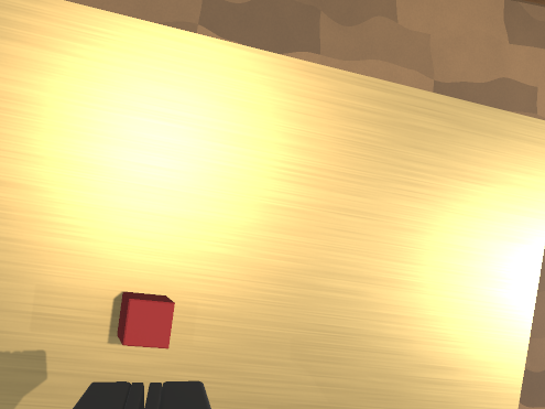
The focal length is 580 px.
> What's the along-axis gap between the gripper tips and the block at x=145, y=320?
The axial distance from the jaws to the block at x=145, y=320 is 9.7 centimetres.
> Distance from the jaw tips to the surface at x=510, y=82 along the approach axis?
To be level with the surface at x=510, y=82, the gripper must still advance 16.6 centimetres.
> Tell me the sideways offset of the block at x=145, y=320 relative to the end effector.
Measured sideways from the fingers, the position of the block at x=145, y=320 is 0.9 centimetres left.
